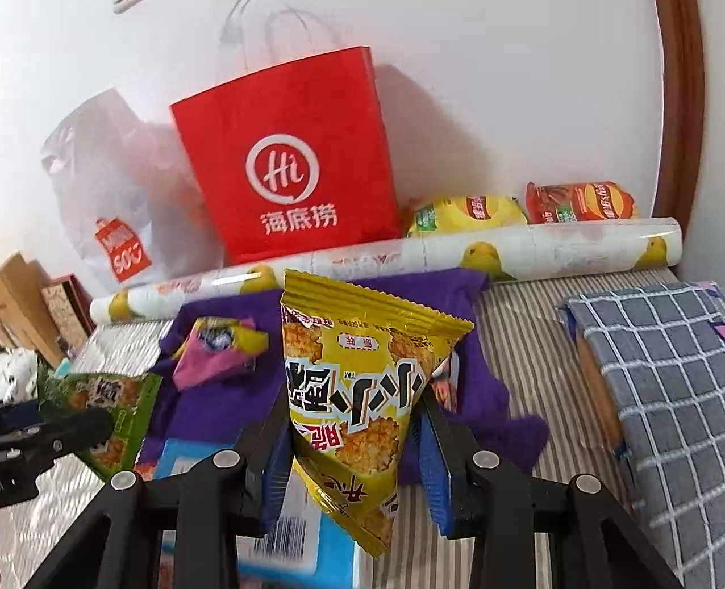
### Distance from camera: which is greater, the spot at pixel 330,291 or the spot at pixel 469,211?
The spot at pixel 469,211.

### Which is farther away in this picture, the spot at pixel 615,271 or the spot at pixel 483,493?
The spot at pixel 615,271.

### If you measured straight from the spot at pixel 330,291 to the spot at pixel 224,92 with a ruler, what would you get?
34 cm.

